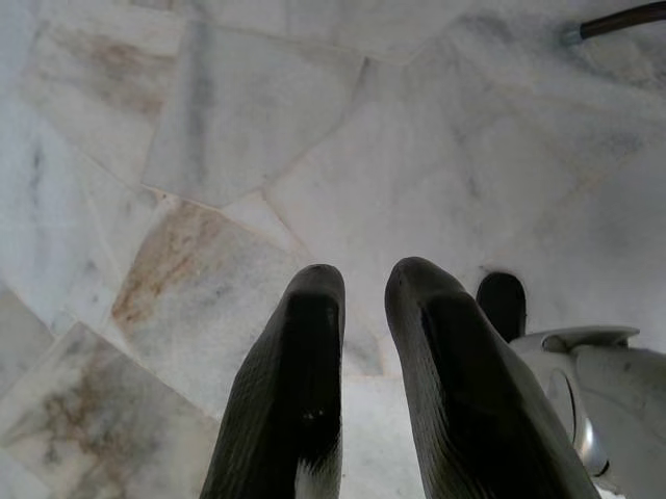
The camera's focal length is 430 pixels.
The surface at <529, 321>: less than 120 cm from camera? Yep
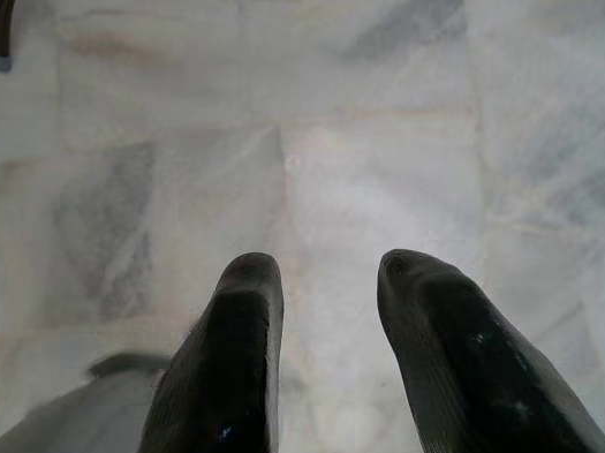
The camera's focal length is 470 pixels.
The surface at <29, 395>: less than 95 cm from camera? Yep
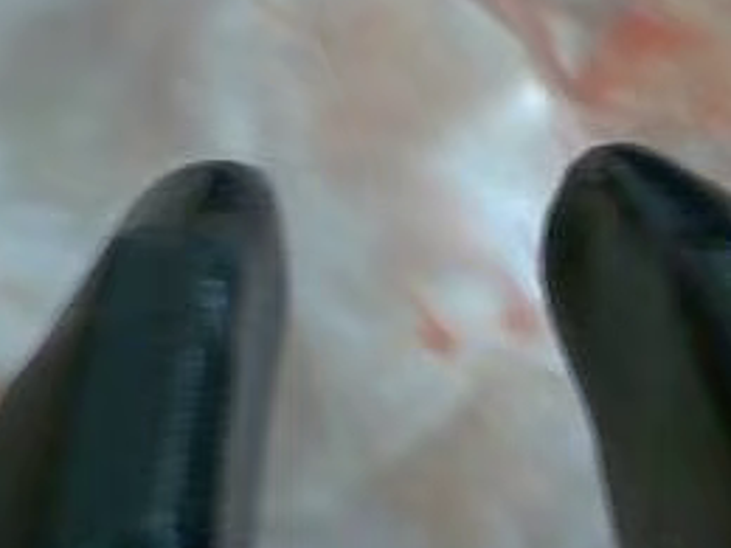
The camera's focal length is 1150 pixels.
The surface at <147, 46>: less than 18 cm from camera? Nope
